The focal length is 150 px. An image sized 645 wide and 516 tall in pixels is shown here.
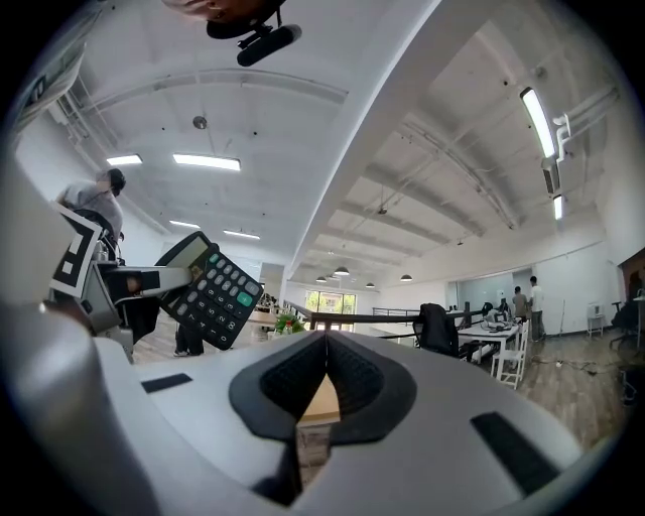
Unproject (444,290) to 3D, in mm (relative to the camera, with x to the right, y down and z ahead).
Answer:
(4917, 1408, 5263)

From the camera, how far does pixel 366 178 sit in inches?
111.49

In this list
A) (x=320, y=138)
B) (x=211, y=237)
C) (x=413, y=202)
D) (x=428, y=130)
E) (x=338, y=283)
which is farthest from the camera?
(x=338, y=283)

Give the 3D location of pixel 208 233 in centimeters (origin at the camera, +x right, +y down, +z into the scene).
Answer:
(-509.7, -101.3, 565.5)

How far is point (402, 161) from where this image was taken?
245.4 centimetres

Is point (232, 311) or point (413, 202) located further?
point (413, 202)

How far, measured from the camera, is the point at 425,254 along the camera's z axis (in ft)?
21.021

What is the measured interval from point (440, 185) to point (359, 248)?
4.349 metres

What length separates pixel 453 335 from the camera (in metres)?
1.342

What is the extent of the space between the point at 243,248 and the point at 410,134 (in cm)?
643.2

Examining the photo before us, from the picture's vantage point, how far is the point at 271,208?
4.524 m

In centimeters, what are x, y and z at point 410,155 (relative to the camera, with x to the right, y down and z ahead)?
(155.6, -184.1, 227.3)

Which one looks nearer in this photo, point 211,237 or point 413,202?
point 413,202

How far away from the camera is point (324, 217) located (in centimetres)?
189.4

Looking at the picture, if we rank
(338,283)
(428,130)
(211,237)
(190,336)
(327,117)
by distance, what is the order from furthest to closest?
(338,283) → (211,237) → (327,117) → (428,130) → (190,336)

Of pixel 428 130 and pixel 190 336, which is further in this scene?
pixel 428 130

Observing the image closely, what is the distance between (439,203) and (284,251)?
5646 mm

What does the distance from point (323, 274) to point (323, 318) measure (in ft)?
20.631

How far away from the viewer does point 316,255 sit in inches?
292.32

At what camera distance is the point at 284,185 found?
3557 mm

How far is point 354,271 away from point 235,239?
5.909 meters

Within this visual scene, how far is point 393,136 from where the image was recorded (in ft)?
6.546

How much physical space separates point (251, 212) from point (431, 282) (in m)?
7.669
